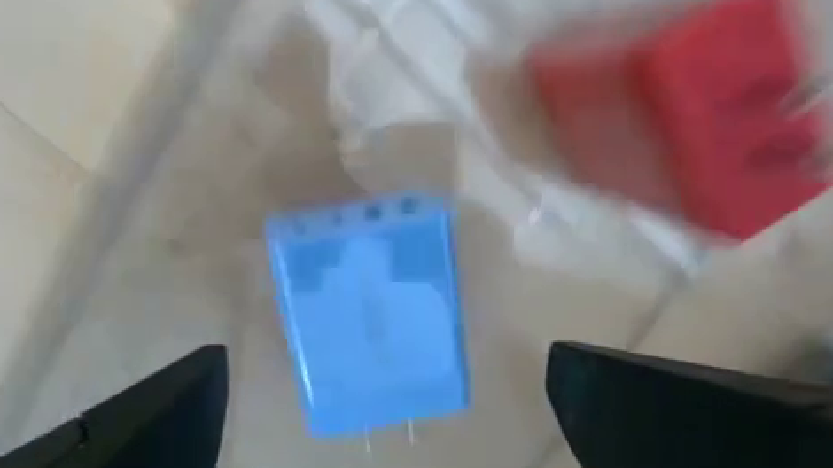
Q: Measure the sideways offset of the blue charger block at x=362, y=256 from the jaws. Answer in cm. Answer in a sentence.
A: The sideways correction needed to align the end effector with the blue charger block is 0.6 centimeters left.
Q: what's the forward distance to the blue charger block from the fingertips along the tool axis
Answer in cm. Answer in a sentence.
A: To be level with the blue charger block, the gripper must still advance 3.1 centimeters.
Q: wrist view, how much up or down to line the jaws with the blue charger block in cm? Answer in a sentence.
A: In the end effector frame, the vertical misalignment between the approach axis and the blue charger block is 1.2 centimeters up.
